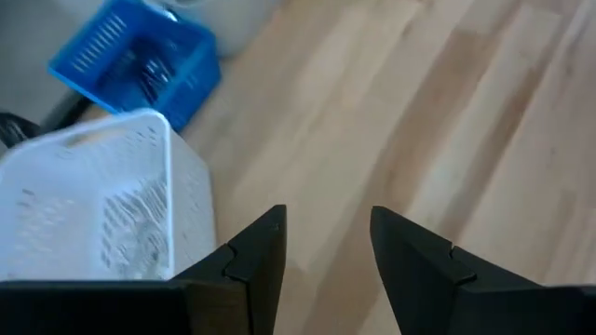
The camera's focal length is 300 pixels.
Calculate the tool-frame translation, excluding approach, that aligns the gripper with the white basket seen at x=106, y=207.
left by 20.5 centimetres, then down by 8.3 centimetres
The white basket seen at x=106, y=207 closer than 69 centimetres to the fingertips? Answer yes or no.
yes
